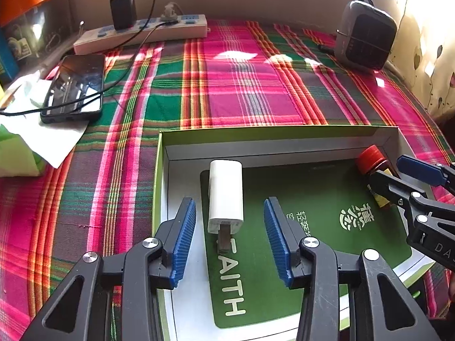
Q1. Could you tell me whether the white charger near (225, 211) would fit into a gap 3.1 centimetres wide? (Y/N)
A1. Y

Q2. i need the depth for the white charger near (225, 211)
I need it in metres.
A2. 0.111

